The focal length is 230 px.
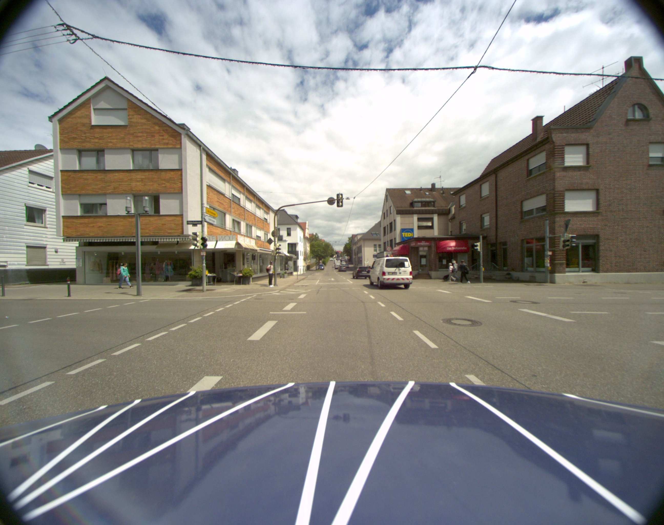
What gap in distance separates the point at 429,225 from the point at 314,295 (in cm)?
3096

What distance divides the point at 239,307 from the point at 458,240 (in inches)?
807

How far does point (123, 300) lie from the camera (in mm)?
10611

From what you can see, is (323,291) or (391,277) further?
(323,291)

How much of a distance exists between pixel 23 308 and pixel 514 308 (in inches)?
708

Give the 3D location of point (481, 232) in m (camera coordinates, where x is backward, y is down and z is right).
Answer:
(-22.78, -3.16, 14.46)

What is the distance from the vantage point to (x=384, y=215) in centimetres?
4714

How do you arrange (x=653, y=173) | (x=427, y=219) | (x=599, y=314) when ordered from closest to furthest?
(x=599, y=314)
(x=653, y=173)
(x=427, y=219)

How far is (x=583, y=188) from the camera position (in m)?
14.9

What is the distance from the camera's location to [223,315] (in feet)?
24.3

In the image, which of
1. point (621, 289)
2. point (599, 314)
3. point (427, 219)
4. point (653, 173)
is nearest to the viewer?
point (599, 314)

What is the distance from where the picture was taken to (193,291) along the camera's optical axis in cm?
1336

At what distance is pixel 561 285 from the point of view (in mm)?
14747

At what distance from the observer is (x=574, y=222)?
15.0 meters

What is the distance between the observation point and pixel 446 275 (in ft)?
72.2

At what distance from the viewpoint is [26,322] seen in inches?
261

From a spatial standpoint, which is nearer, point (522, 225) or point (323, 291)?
point (323, 291)

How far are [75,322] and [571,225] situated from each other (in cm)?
2458

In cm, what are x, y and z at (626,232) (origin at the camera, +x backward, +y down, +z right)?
(-1496, -208, 1882)

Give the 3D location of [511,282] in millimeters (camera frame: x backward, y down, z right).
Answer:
(-17575, 1275, 13461)

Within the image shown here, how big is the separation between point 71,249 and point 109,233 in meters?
8.83

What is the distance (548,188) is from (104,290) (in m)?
28.5

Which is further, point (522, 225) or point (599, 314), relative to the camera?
point (522, 225)
